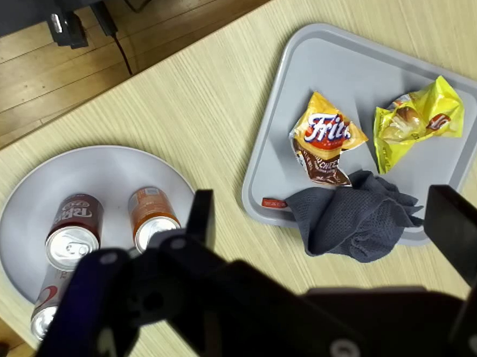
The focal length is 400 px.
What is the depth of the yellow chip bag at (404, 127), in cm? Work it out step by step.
Physical size ≈ 14.7 cm
Endpoints: (374, 143), (461, 100)
Size in pixels = √((461 − 374)² + (143 − 100)²) = 97 px
Depth = focal length × physical size / size in pixels = 400 × 14.7 / 97 = 60.6 cm
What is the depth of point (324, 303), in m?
0.094
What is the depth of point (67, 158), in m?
0.507
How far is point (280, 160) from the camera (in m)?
0.604
